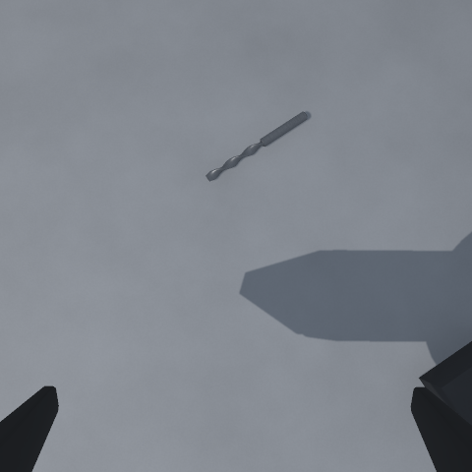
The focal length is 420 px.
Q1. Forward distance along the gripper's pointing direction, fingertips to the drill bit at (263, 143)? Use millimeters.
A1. Approx. 118 millimeters.

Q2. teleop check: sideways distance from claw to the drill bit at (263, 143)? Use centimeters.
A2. 1.4 centimeters to the right or so.

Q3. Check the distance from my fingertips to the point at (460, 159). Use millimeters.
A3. Close to 175 millimeters.

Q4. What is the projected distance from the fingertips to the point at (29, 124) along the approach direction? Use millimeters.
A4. Around 128 millimeters to go.

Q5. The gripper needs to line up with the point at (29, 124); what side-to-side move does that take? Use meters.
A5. That's 0.109 meters to the left.

